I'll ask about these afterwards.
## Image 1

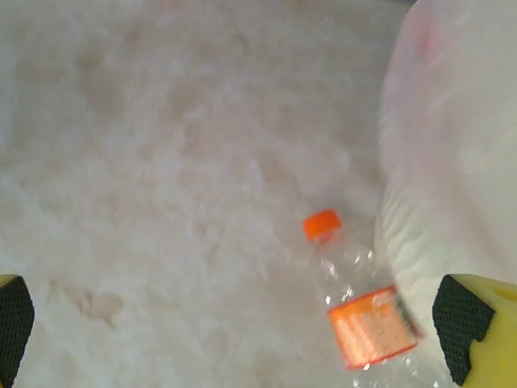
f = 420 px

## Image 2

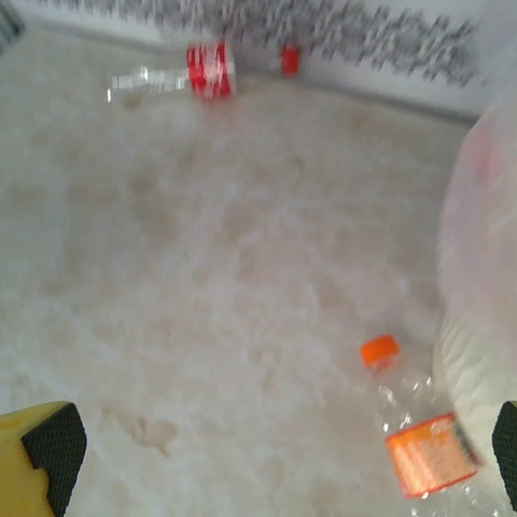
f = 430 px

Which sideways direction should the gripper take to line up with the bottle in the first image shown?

right

